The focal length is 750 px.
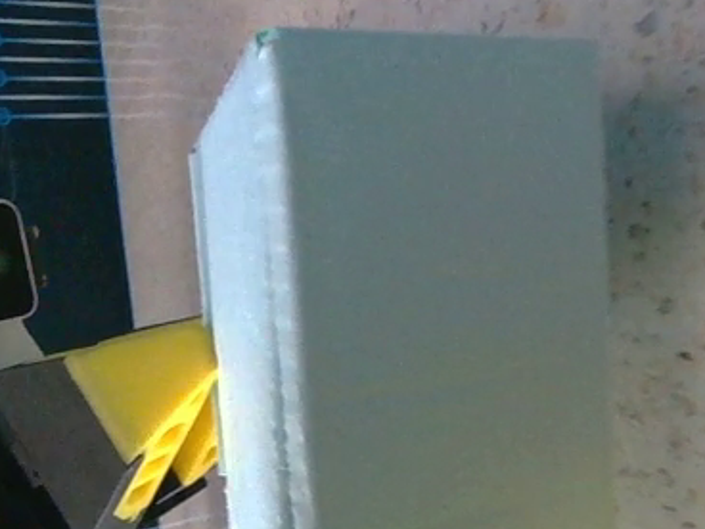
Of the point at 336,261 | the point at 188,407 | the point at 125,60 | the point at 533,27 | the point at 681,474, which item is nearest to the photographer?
the point at 336,261

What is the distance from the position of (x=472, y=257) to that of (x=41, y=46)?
796 mm

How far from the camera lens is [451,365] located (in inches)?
3.15

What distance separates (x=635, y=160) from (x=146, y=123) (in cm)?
46.3

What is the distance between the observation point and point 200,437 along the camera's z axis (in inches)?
9.71

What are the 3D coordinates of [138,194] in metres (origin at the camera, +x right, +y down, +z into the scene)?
(-0.166, -0.054, 0.607)

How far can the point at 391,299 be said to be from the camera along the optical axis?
7.8 cm

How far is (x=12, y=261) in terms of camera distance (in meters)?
0.274

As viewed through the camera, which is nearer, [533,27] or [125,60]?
[533,27]

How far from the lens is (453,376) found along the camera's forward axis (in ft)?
0.262

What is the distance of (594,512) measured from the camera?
8.4 centimetres

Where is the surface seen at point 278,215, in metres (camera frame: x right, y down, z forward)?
(-0.007, -0.005, 0.077)

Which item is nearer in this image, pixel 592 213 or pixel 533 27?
pixel 592 213

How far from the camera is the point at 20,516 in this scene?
0.762 ft

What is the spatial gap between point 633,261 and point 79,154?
74.7 centimetres

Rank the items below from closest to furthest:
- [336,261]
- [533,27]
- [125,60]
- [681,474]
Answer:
[336,261], [681,474], [533,27], [125,60]

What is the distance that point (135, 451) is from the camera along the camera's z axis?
0.690 ft

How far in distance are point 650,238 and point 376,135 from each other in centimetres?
5.9

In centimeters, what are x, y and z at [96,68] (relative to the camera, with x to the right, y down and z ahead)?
(-25.9, -19.9, 80.0)

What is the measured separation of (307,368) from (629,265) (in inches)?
2.65

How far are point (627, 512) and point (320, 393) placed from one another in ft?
0.249

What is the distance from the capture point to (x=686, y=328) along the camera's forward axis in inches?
4.31

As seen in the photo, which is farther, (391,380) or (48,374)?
(48,374)
